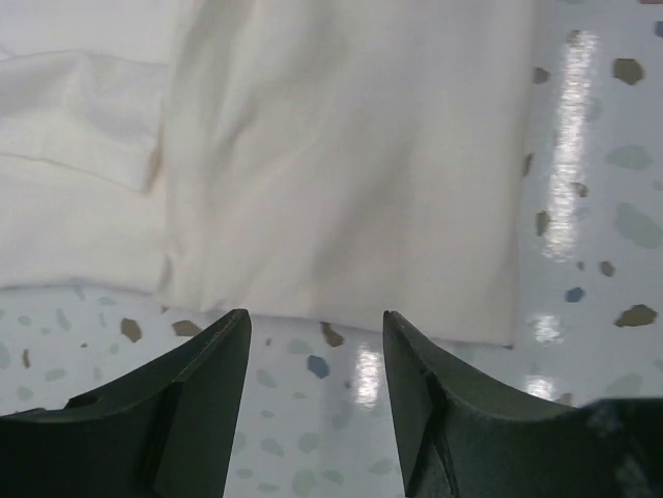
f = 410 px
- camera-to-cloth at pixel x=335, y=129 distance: 24.0 cm
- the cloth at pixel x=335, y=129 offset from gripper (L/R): right 0.7 cm
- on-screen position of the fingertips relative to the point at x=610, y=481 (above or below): above
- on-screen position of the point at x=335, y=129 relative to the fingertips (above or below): above
